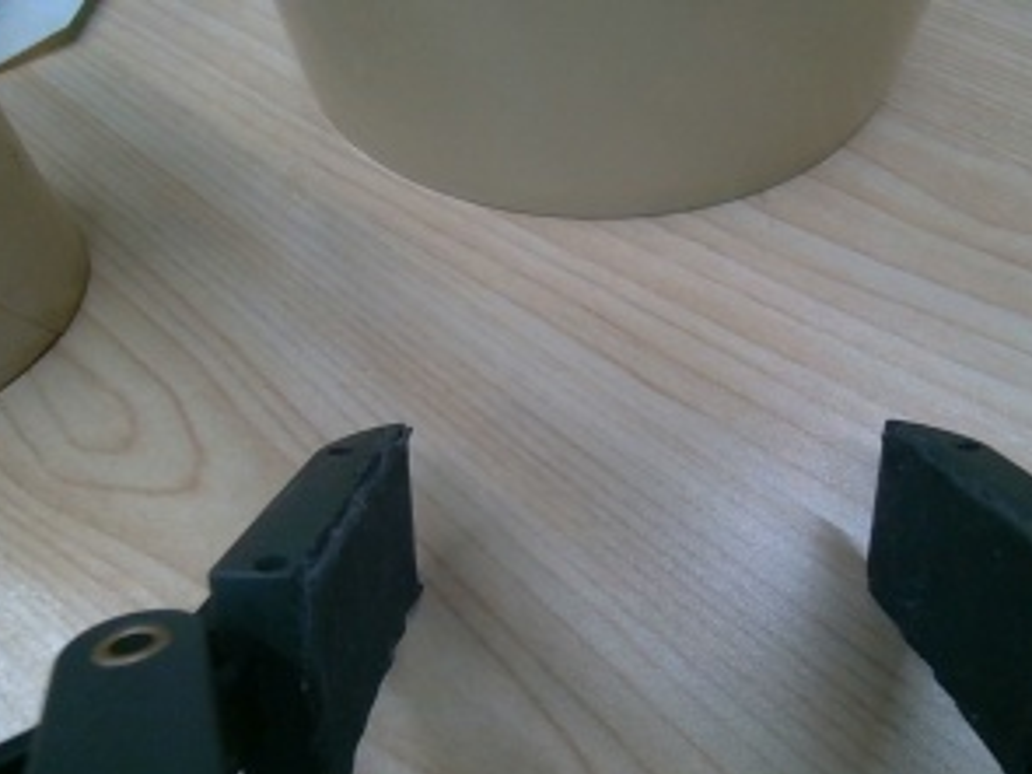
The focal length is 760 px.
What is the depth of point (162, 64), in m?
0.165
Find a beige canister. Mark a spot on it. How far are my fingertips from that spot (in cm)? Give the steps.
Where the fingertips would meet: at (639, 464), depth ≈ 11.2 cm
Beige canister: at (550, 106), depth ≈ 12.0 cm
Forward = object depth - fingertip depth = 12.0 - 11.2 = 0.8 cm
Right of the fingertips ≈ -1.3 cm
Down from the fingertips ≈ -5.6 cm
Total distance = √(forward² + right² + down²) = √(0.8² + (-1.3)² + (-5.6)²) = 5.8 cm
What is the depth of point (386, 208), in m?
0.142
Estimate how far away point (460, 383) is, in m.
0.122
